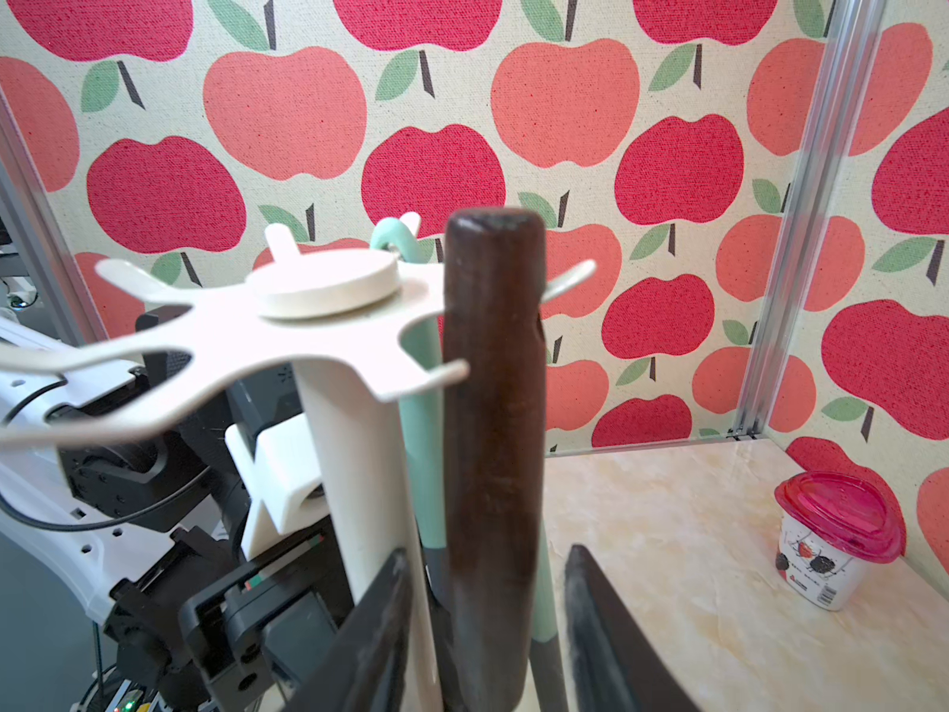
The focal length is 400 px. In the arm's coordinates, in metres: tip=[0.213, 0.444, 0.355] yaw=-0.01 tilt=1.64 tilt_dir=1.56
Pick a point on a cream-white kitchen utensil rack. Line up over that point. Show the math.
Cream-white kitchen utensil rack: at (319, 289)
Where the gripper would land: (486, 570)
Offset right in the image ≈ -0.027 m
Offset up in the image ≈ -0.005 m (measured in the arm's xy plane; from this camera angle, the point appears above the landing spot)
Image right, in the arm's axes = (cos(yaw), sin(yaw)) = (cos(-0.01), sin(-0.01)) = (1.000, -0.010)
Image up, in the arm's axes = (-sin(yaw), cos(yaw)) = (0.010, 1.000)
Move = offset right · image right + offset up · image up = -0.027 · (1.000, -0.010) + (-0.005) · (0.010, 1.000) = (-0.027, -0.005) m
New position = tip + move = (0.213, 0.444) + (-0.027, -0.005) = (0.186, 0.439) m
Distance to move = √((-0.027)² + (-0.005)²) = 0.027 m
Already lined up (within 0.02 m)? 0.027 ≥ 0.02, so no
